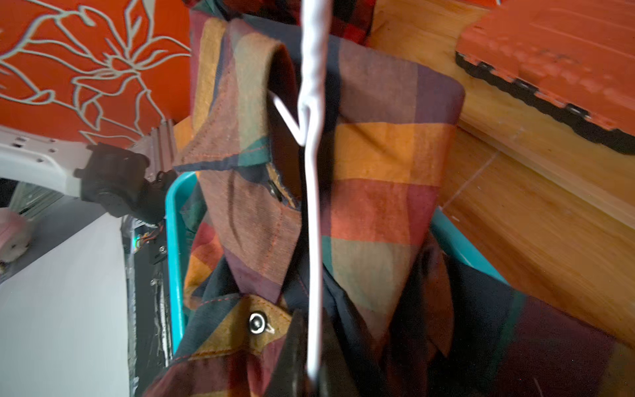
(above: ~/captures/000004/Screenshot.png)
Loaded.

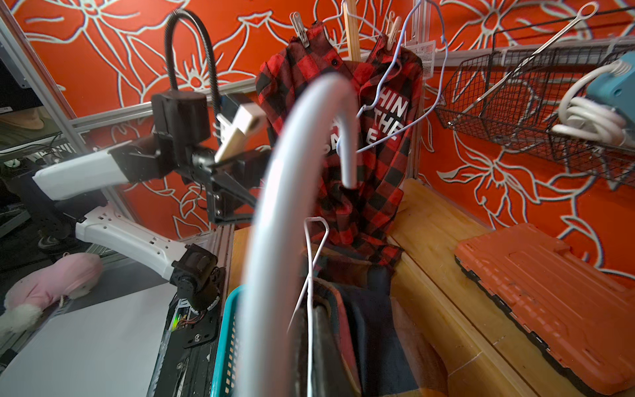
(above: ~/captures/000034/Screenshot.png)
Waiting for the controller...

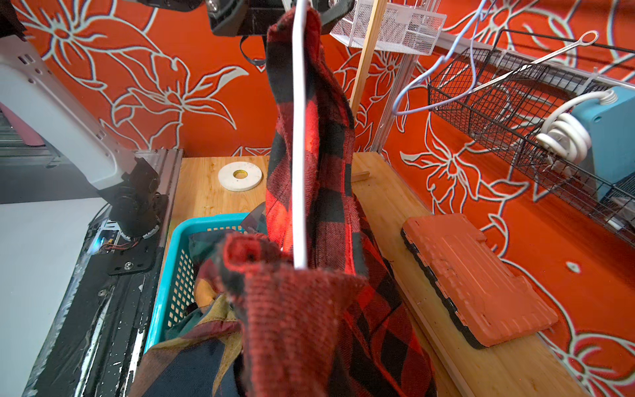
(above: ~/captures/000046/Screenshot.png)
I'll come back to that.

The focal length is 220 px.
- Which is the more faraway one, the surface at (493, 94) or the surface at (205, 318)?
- The surface at (493, 94), I'd say.
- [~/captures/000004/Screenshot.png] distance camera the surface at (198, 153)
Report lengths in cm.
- It's 12.0 centimeters away.
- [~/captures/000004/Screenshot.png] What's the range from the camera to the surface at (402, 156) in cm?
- Close to 10.7 centimeters.
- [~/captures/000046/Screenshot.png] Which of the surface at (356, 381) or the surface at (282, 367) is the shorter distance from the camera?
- Pretty sure it's the surface at (282, 367).
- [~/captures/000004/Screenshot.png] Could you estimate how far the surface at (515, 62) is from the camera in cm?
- 30.7 centimeters from the camera.
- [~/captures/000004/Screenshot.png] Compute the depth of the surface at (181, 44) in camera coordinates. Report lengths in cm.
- Roughly 54.4 centimeters from the viewpoint.
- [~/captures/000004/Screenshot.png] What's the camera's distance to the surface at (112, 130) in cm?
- Close to 59.6 centimeters.
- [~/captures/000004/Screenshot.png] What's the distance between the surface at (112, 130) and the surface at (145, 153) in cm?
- 10.9 centimeters
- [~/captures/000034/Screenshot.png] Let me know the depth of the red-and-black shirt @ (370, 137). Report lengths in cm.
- Close to 52.6 centimeters.
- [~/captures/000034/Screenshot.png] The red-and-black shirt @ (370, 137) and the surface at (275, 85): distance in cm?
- Approximately 24.1 centimeters.
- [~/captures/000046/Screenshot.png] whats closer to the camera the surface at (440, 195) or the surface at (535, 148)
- The surface at (535, 148) sits closer.
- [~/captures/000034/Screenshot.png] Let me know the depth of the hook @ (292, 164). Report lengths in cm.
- Roughly 4.5 centimeters from the viewpoint.
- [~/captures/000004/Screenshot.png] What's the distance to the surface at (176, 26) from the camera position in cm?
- About 52.0 centimeters from the camera.
